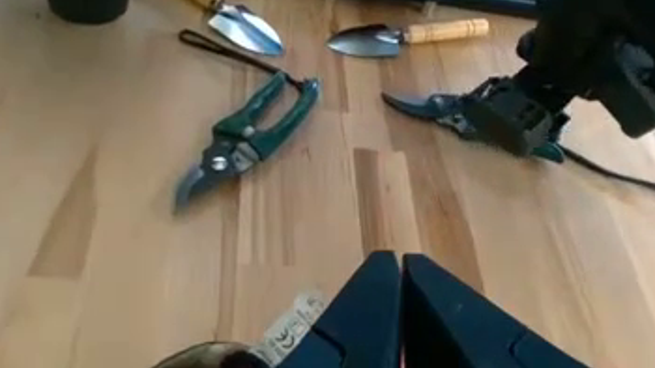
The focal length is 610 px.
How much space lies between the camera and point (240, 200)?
1.453ft

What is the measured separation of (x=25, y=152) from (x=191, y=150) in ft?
0.374

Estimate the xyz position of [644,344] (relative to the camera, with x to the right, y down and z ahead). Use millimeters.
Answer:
(231, 117, 432)

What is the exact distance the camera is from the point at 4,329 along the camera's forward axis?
1.162 ft

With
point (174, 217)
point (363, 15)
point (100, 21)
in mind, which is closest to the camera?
point (174, 217)

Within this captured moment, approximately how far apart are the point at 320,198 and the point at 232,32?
0.193 meters

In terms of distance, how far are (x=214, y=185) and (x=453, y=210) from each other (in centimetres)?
18.6

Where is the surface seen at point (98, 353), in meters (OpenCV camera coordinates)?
(-0.132, 0.098, 0.356)

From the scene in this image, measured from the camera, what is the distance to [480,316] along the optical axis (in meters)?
0.078

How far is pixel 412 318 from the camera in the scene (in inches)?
3.40

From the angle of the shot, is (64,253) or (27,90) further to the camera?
(27,90)

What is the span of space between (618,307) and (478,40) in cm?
30.7

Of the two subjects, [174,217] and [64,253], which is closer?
[64,253]

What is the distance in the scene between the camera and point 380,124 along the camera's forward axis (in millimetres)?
520

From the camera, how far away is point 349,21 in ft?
1.973

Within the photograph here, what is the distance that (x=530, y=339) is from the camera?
0.234 feet

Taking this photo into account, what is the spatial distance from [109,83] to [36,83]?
53 millimetres

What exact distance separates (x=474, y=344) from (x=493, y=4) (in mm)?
652

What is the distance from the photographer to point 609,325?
43.7 centimetres

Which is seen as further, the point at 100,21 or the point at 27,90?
the point at 100,21

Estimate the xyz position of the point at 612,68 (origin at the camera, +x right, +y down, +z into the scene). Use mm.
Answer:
(192, -78, 396)

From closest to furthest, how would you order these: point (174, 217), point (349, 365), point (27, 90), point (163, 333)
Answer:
1. point (349, 365)
2. point (163, 333)
3. point (174, 217)
4. point (27, 90)

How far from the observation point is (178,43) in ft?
1.747
